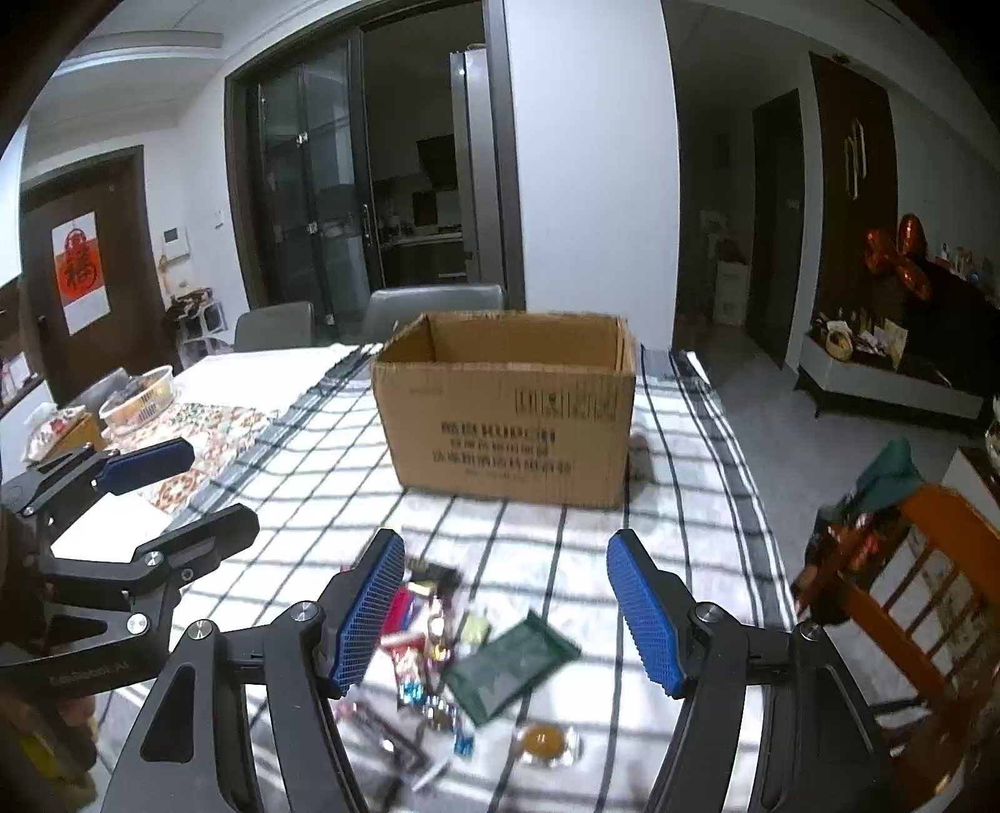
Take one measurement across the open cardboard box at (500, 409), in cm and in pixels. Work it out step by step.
Physical size ≈ 20.6 cm
Opposite edges: (492, 499), (509, 311)
Apparent size = √((509 - 492)² + (499 - 311)²) = 189 px
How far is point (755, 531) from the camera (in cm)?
31.3
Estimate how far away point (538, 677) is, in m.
0.223
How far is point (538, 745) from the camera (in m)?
0.179
